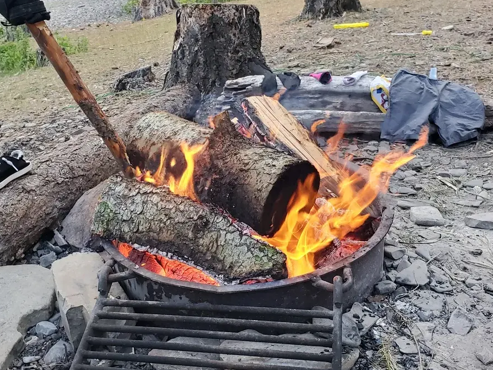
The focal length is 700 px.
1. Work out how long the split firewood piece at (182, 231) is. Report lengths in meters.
0.48 m.
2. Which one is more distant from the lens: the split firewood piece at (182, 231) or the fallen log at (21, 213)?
The fallen log.
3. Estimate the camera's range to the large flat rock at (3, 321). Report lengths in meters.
1.68 m.
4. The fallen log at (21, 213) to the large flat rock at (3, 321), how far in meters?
0.37 m.
